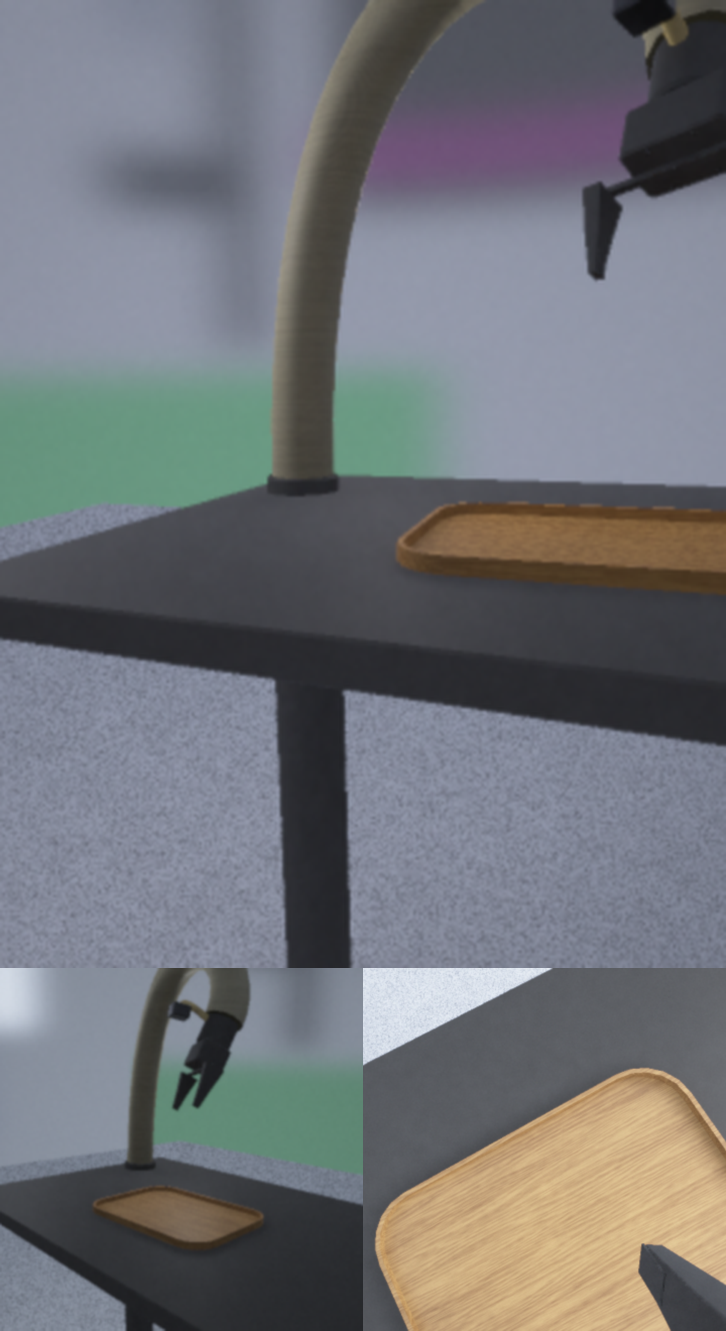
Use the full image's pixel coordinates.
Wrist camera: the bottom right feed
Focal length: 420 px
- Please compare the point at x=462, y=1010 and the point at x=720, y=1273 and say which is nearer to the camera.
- the point at x=720, y=1273
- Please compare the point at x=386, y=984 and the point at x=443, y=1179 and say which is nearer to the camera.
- the point at x=443, y=1179
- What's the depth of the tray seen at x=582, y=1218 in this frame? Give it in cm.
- 36.6 cm
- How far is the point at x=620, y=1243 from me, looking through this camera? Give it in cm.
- 36.2 cm
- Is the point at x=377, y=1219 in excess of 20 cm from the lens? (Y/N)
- Y
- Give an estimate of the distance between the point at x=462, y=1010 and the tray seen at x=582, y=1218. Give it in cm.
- 122.4 cm
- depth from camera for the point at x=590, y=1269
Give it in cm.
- 35.8 cm
